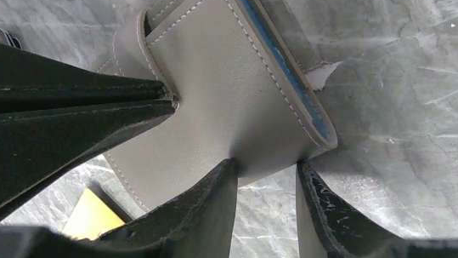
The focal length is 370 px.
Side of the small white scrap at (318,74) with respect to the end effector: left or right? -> Right.
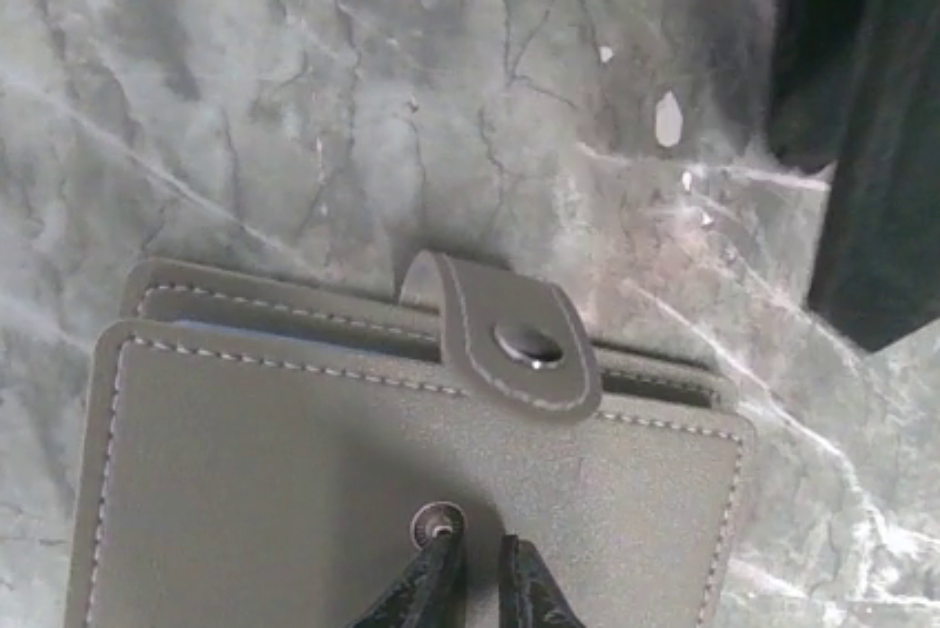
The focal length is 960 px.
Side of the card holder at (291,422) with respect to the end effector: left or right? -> Left.
